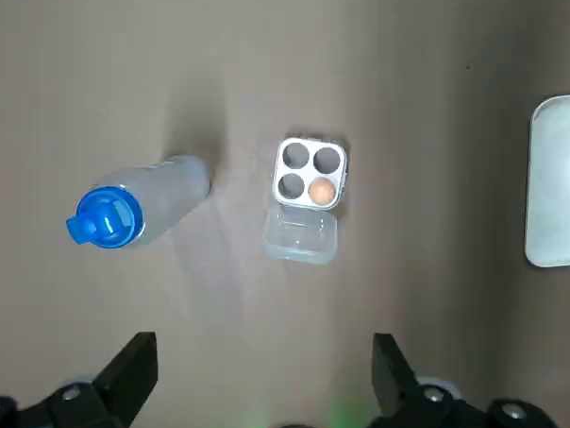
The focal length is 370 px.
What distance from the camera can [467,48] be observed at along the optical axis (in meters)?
0.533

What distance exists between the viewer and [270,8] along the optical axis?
1.758ft

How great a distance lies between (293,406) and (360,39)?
2.133ft

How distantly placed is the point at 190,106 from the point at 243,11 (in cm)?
16.0

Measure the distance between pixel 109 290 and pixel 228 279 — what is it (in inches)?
8.63

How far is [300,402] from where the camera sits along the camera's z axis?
0.687m

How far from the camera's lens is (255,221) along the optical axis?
611 mm

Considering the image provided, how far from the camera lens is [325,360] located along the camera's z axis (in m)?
0.663

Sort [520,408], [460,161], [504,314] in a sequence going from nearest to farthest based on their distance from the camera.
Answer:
[520,408], [460,161], [504,314]

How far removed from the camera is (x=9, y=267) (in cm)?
65.4

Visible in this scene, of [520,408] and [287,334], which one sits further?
[287,334]

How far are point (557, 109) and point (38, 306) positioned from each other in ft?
3.045

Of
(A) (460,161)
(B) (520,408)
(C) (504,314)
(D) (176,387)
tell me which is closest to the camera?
(B) (520,408)

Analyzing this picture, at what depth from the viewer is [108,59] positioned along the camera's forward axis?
1.852 ft

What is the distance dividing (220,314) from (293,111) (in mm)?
372

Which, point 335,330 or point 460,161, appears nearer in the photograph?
point 460,161

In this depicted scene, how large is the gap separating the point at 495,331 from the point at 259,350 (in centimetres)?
42.1

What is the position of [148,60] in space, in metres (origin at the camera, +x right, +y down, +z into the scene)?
(-0.209, -0.234, 0.562)

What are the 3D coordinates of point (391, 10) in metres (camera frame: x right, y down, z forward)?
(0.153, -0.293, 0.528)

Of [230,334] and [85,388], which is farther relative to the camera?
[230,334]

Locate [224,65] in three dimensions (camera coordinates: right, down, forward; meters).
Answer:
(-0.092, -0.225, 0.558)

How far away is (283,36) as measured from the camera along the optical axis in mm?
544

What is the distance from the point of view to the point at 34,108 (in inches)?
23.11
